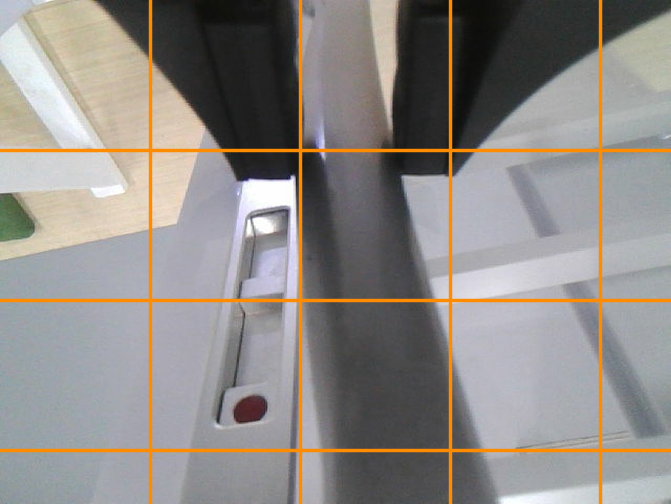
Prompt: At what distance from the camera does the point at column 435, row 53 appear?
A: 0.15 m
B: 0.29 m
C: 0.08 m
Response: C

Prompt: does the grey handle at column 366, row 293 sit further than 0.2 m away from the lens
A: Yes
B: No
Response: B

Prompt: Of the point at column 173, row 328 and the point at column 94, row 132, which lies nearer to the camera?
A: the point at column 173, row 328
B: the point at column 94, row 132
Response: A

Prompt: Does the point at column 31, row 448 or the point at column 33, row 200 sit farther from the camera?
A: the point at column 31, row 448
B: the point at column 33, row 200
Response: A

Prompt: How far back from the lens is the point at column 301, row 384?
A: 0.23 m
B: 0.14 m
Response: A

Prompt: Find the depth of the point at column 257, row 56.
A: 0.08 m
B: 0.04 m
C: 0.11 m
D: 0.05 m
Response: A

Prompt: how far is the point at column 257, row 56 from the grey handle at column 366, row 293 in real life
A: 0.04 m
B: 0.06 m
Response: A

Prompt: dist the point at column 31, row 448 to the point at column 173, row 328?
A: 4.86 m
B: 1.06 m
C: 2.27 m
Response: C

